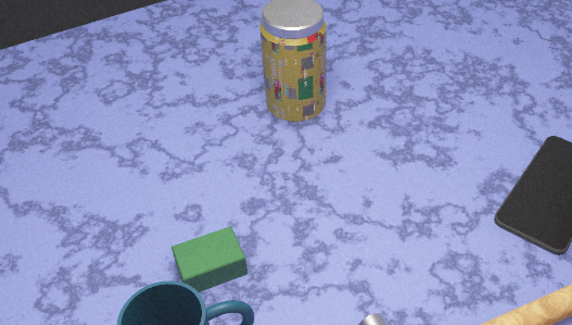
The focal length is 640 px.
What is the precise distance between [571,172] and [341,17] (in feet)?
1.327

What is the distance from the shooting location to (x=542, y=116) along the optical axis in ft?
2.480

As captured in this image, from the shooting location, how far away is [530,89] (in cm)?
79.3

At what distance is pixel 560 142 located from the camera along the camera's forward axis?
71.2 cm

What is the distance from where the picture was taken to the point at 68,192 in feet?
2.303

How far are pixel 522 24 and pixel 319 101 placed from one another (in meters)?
0.360

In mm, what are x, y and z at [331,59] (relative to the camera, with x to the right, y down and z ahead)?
(62, -139, 853)

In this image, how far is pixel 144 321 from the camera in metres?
0.533

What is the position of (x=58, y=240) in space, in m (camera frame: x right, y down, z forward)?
(-0.226, 0.077, 0.657)

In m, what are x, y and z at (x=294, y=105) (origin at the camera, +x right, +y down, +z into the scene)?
(0.011, -0.066, 0.742)

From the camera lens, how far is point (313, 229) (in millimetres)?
651

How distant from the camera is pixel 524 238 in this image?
2.052ft

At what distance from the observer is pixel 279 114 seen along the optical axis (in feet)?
2.491

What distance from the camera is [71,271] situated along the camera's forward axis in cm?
63.0

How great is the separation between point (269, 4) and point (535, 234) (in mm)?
373
